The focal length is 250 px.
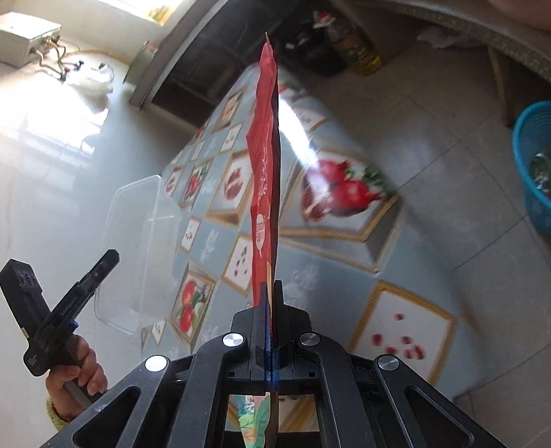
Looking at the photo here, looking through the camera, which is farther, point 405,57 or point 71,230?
point 405,57

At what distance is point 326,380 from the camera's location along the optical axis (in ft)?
0.201

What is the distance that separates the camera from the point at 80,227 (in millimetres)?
555

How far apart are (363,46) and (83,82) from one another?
125.5cm

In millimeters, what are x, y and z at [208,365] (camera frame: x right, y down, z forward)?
(-21, 44, 66)

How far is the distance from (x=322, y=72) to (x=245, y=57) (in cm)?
47.9

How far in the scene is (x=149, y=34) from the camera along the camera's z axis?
3.617 ft

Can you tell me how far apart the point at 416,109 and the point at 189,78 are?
52.96 inches

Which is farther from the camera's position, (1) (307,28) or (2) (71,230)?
(1) (307,28)

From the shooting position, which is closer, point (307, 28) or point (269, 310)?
point (269, 310)

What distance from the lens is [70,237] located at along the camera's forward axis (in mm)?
516

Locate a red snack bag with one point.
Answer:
(265, 174)

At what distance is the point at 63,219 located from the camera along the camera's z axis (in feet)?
1.710

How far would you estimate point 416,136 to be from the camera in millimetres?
700

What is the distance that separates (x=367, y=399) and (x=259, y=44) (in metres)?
1.541

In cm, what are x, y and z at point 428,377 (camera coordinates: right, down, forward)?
(10.8, 10.7, 12.7)

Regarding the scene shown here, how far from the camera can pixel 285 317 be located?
10.1 centimetres

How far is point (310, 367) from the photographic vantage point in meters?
0.073

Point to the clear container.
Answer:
[141, 247]
